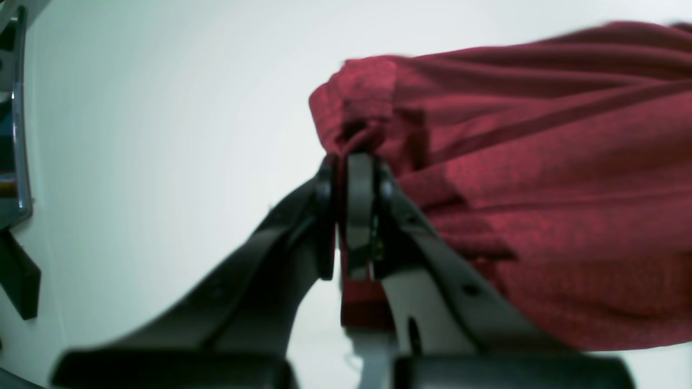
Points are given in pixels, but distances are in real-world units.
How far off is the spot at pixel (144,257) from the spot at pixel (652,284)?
17 inches
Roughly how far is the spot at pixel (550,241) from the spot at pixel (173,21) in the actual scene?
15 inches
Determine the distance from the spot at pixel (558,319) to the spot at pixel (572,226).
2 inches
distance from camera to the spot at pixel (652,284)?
6 inches
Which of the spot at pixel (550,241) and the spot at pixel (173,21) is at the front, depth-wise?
the spot at pixel (550,241)
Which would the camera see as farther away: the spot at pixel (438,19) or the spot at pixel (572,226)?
the spot at pixel (438,19)
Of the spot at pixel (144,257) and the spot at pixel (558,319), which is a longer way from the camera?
the spot at pixel (144,257)
